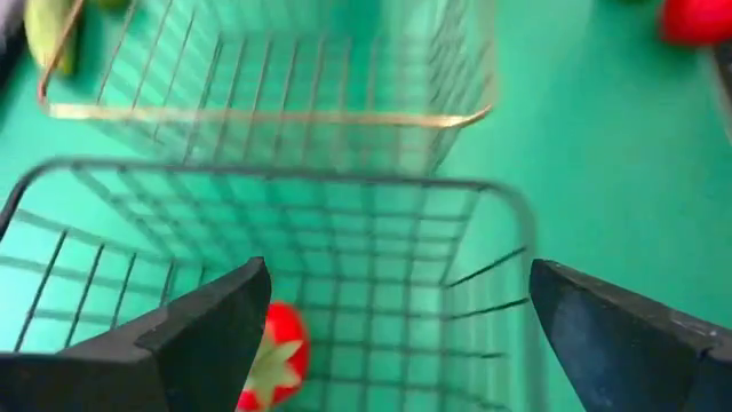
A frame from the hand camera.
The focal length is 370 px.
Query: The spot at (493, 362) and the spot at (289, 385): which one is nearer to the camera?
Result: The spot at (289, 385)
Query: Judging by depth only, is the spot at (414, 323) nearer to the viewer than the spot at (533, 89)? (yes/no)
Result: Yes
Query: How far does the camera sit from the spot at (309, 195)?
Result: Approximately 33.1 cm
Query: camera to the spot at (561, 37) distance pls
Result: Approximately 37.8 cm
